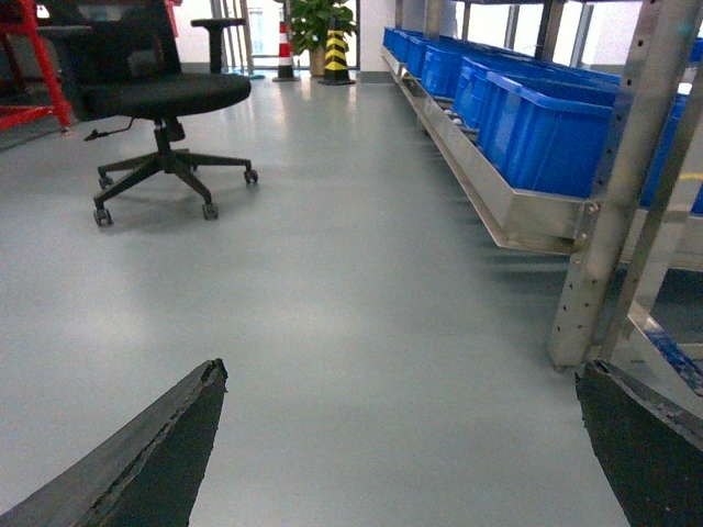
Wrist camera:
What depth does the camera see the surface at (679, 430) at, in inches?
Approximately 2.8 inches.

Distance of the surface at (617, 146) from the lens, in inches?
Approximately 25.9 inches.

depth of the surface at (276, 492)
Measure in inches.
Approximately 26.8 inches.

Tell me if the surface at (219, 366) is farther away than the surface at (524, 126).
No.

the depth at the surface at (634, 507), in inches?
Approximately 3.3 inches.

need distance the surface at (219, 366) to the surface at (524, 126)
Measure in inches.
Approximately 32.5 inches.

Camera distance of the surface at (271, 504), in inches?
Approximately 26.2 inches.

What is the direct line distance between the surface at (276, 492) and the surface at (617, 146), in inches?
Approximately 29.4 inches.

